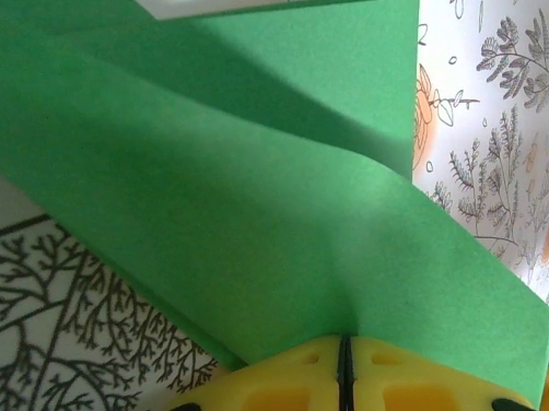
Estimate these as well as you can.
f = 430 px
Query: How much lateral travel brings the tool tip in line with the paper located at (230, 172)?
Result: 1.8 cm left
